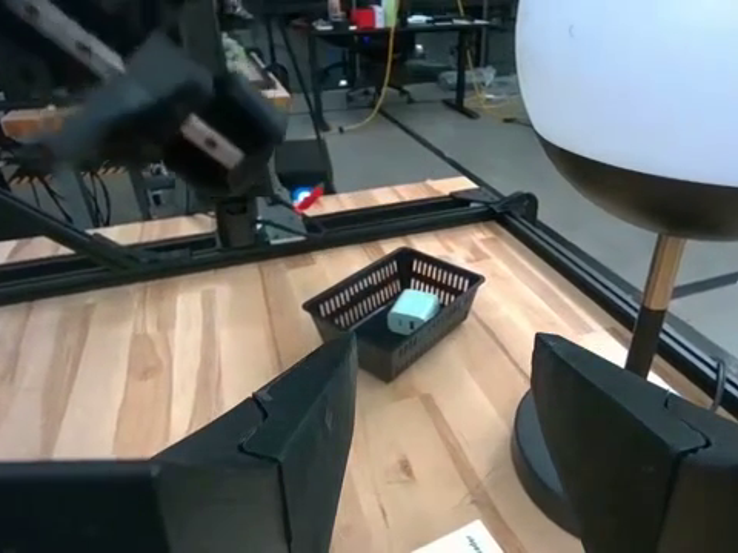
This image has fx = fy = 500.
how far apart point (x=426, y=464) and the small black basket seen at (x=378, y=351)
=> 0.106 m
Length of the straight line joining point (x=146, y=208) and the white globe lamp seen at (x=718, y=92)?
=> 2.845 m
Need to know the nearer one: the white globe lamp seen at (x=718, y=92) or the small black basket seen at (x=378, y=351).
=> the white globe lamp
